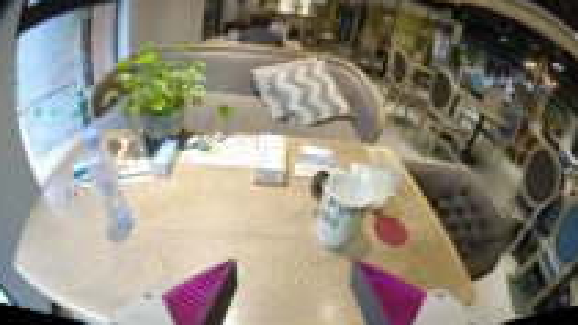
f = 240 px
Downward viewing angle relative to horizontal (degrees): 36
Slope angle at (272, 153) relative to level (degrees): 1
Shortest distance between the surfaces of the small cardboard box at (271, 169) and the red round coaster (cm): 23.1
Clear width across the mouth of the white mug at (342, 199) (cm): 8.4
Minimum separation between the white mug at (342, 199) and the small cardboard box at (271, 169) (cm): 7.8
